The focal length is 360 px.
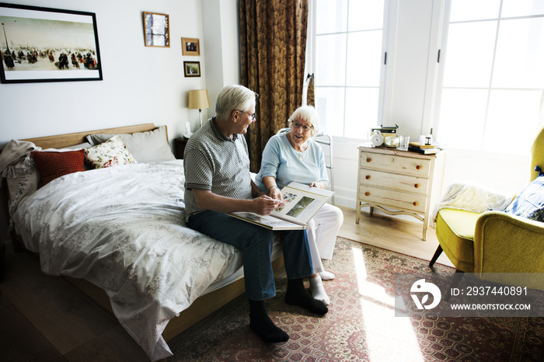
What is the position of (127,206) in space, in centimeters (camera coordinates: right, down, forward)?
(-90, 16, 222)

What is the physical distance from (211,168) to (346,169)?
7.01 feet

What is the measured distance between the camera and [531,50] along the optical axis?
2.68 metres

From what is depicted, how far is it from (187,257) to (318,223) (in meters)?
1.02

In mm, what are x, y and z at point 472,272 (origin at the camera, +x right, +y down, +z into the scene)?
(1130, 514, 2025)

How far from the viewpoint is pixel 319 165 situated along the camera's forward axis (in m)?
2.53

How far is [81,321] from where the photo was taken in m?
2.04

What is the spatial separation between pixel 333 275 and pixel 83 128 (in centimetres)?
245

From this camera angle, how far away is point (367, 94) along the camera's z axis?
3.49 m

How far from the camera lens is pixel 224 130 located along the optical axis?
1967mm

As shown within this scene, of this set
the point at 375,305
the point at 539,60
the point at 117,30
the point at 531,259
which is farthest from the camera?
the point at 117,30

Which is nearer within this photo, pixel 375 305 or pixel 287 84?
pixel 375 305

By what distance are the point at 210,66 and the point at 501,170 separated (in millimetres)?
3022

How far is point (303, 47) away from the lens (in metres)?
3.65

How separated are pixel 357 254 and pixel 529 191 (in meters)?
1.18

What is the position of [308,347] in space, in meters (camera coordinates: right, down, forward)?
(0.18, 0.83, 1.79)

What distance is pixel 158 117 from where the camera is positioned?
3.74 metres

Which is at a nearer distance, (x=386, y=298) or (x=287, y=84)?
(x=386, y=298)

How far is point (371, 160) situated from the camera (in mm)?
3084

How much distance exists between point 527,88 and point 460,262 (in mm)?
1599

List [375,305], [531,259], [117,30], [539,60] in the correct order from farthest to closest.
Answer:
[117,30], [539,60], [375,305], [531,259]

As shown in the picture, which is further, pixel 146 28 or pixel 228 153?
pixel 146 28

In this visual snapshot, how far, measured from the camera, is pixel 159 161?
11.3ft
